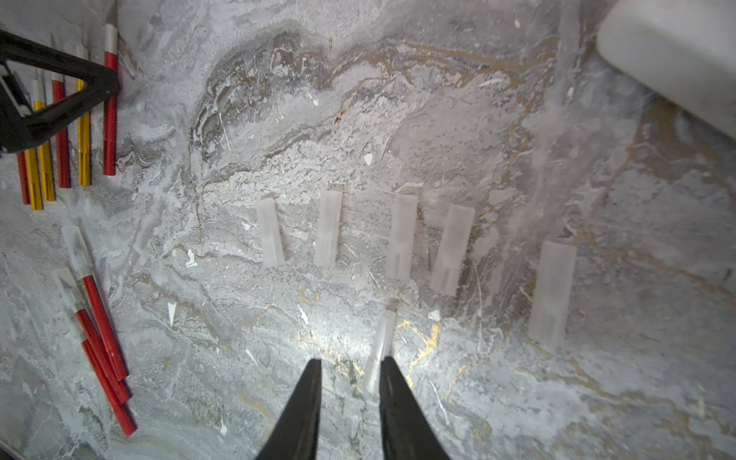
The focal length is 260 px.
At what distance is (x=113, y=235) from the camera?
240 millimetres

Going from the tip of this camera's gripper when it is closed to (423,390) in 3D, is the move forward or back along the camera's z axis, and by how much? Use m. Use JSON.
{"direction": "back", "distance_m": 0.019}

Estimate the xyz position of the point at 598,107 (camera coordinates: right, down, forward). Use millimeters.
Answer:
(105, -47, 109)

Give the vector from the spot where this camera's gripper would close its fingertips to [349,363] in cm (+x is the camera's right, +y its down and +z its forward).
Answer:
(-0.3, 2.8, 6.3)

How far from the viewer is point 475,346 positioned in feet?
0.43

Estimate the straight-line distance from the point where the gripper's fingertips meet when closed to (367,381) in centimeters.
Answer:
7.0

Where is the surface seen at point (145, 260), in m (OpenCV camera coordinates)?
(-0.182, 0.027, 0.225)

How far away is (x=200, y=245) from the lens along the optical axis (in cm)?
19.9

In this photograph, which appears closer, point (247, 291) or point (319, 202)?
point (319, 202)

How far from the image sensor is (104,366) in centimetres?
24.3

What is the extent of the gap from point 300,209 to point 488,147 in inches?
4.38

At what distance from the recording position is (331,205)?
0.493 ft

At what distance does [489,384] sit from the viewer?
0.13 meters

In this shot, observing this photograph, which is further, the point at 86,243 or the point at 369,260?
the point at 86,243

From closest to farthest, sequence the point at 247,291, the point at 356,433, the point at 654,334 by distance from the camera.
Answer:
the point at 654,334, the point at 356,433, the point at 247,291

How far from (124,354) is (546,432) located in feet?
1.10

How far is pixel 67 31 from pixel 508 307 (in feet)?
1.41

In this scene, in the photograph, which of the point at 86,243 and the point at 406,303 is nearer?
the point at 406,303

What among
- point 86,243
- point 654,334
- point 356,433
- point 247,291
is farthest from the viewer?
point 86,243

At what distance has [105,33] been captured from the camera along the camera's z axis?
0.744ft

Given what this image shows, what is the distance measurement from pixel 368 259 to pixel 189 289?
154mm

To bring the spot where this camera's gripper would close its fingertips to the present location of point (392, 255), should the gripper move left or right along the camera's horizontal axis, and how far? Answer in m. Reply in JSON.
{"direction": "right", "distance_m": 0.020}

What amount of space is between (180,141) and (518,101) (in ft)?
0.74

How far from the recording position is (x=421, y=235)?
0.14 metres

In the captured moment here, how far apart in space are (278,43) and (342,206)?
0.11 meters

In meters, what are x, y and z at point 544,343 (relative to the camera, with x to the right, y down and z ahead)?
(0.088, 0.050, 0.118)

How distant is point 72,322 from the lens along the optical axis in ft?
0.85
